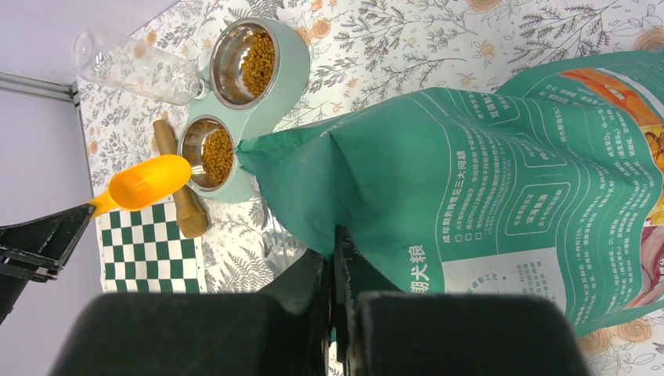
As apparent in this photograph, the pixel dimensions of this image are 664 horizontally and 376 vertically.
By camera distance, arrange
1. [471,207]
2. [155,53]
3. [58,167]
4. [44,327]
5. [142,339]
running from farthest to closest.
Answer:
[58,167]
[44,327]
[155,53]
[471,207]
[142,339]

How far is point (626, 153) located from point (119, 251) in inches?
33.44

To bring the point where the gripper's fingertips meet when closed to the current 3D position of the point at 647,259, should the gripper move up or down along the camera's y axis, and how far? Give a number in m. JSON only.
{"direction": "down", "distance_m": 0.020}

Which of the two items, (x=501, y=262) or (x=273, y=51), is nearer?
(x=501, y=262)

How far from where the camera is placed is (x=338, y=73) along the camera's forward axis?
48.9 cm

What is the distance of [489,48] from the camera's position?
400 millimetres

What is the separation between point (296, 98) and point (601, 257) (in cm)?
42.7

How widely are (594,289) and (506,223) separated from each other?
0.067m

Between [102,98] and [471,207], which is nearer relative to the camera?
[471,207]

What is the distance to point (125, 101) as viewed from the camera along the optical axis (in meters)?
0.713

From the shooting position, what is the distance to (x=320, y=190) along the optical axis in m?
0.129

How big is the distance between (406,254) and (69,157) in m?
0.971

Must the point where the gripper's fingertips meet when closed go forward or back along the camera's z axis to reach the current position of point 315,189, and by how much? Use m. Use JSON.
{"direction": "back", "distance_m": 0.022}

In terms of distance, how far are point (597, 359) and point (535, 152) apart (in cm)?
32.9

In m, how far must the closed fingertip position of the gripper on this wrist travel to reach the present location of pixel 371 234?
0.018

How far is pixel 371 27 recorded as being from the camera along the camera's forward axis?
46.5 centimetres

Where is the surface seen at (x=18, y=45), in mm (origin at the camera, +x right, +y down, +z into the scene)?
(-626, -289, 664)

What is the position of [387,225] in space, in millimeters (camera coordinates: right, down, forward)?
(24, 16, 158)

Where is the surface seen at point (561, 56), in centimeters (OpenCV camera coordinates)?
(24.9, -15.0, 36.9)

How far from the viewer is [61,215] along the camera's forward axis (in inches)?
15.93

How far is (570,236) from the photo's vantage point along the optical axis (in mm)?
177

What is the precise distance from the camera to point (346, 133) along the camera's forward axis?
0.505 ft

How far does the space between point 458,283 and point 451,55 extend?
344mm

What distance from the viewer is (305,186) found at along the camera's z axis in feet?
0.416

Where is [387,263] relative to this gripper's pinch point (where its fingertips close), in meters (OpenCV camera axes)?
(0.025, 0.014, 0.006)

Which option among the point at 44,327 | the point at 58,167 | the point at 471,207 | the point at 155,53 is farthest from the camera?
the point at 58,167
